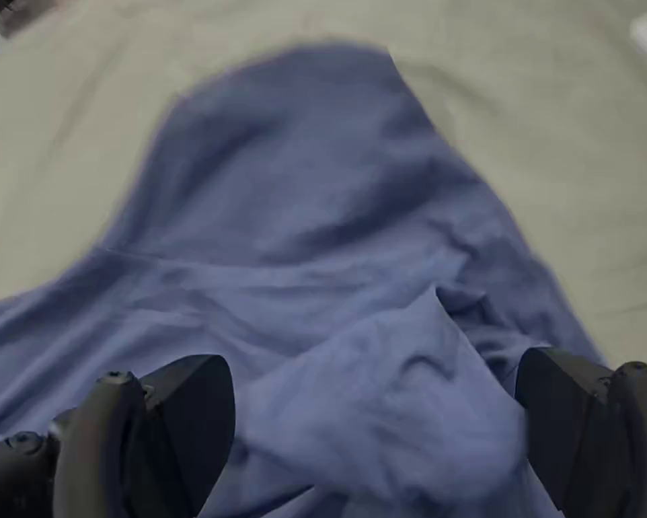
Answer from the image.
Question: am i right that the point at (544,355) is further from camera than the point at (353,222)
(yes/no)
Answer: no

Question: If I drew a straight line from the point at (153,32) to the point at (97,207), how long would it be? Measure in centimeters. Reply in plain English.
Answer: approx 26.5 cm

Question: Is the point at (643,269) nearer to the camera than the point at (97,207), or the other way round? Reply in plain English.
Answer: Closer: the point at (643,269)

